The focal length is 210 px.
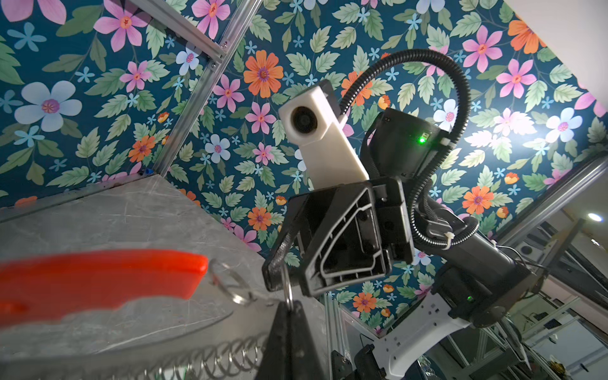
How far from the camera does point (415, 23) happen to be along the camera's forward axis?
1.828 feet

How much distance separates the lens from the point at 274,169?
0.708 meters

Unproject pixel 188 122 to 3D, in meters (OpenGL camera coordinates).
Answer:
(-0.328, 0.202, -0.666)

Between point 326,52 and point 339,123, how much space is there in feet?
1.774

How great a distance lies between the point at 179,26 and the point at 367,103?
1.613ft

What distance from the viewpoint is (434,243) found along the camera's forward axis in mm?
233

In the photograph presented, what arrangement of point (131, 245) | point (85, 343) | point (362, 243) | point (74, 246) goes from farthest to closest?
point (131, 245), point (74, 246), point (85, 343), point (362, 243)

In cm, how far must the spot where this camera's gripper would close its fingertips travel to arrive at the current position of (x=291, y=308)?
1.1

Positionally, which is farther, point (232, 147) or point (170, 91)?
point (232, 147)

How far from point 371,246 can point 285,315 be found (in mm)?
89

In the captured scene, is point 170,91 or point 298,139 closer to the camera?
point 298,139

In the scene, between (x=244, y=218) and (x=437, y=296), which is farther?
(x=244, y=218)

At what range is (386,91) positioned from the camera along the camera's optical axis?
610mm

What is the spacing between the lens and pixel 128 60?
1.304ft

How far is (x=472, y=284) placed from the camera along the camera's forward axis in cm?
37.2

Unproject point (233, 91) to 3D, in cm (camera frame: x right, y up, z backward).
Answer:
(-18.4, 28.8, -65.2)

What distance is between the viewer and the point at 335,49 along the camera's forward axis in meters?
0.594

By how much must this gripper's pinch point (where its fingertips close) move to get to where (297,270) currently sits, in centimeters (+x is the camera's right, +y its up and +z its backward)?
(0.2, 1.0, -2.2)

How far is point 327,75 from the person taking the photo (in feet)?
2.016

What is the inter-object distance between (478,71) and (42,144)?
0.973 meters

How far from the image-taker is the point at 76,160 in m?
0.434

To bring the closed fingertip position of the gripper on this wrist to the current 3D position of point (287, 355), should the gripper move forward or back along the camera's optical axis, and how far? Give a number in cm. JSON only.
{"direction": "back", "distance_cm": 2.8}

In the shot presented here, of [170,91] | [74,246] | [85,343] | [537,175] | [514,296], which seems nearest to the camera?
[85,343]

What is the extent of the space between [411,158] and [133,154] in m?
0.665

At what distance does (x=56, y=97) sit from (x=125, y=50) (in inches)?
5.16

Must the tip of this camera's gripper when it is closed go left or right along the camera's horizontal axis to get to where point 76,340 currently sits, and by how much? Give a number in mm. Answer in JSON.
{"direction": "left", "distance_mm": 310}

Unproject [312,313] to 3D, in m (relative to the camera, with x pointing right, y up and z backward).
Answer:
(0.058, -0.367, -0.683)
